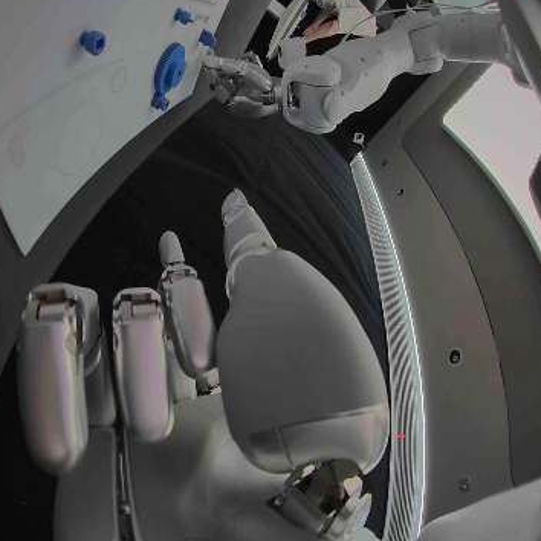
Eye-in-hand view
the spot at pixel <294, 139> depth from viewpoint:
174 cm
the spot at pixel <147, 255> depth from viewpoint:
48 cm
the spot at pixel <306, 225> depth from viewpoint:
115 cm
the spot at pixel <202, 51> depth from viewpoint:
27 cm
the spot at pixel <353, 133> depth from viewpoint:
293 cm
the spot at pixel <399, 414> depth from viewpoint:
101 cm
